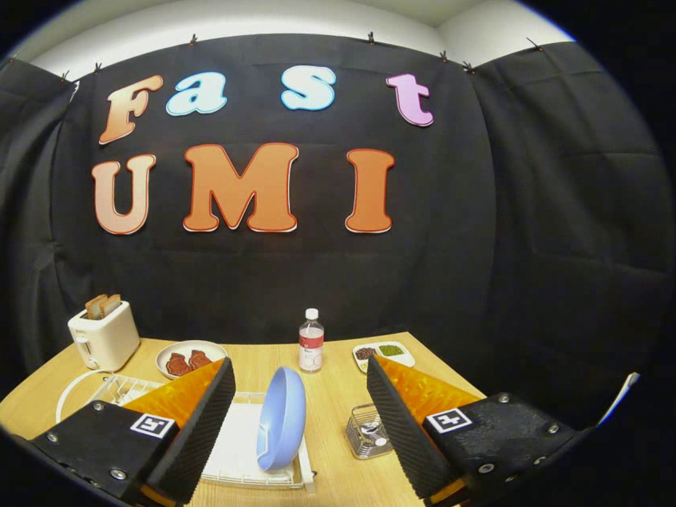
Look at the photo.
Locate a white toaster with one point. (104,335)
